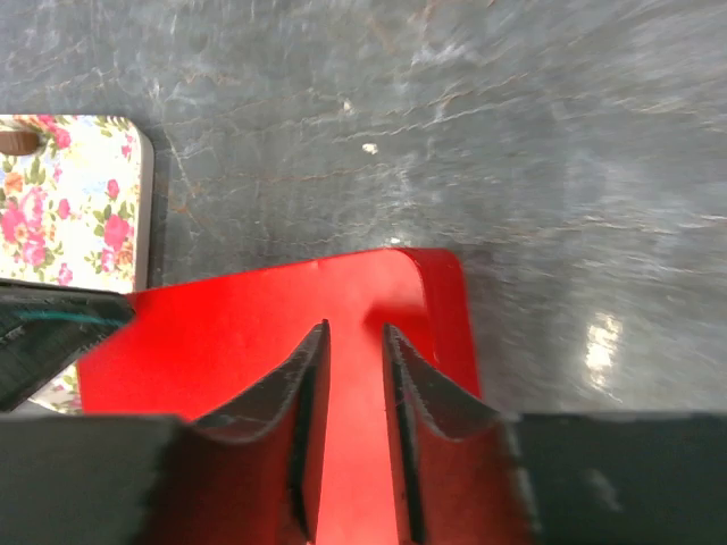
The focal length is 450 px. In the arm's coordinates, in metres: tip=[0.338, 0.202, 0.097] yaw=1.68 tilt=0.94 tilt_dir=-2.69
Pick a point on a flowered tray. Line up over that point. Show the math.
Flowered tray: at (74, 198)
Going straight down, the gripper lands at: (370, 331)
Error right in the image ≈ -0.262 m
Error up in the image ≈ 0.078 m
Image right, in the arm's axes = (cos(yaw), sin(yaw)) = (cos(1.68), sin(1.68)) = (-0.109, 0.994)
Image up, in the arm's axes = (-sin(yaw), cos(yaw)) = (-0.994, -0.109)
Move = error right * image right + error up * image up = -0.262 * (-0.109, 0.994) + 0.078 * (-0.994, -0.109) = (-0.049, -0.269) m
Target = tip + move = (0.338, 0.202) + (-0.049, -0.269) = (0.289, -0.067) m
Length of the move = sqrt((-0.049)^2 + (-0.269)^2) = 0.273 m
Lined up before the move (within 0.02 m)? 0.273 >= 0.02, so no
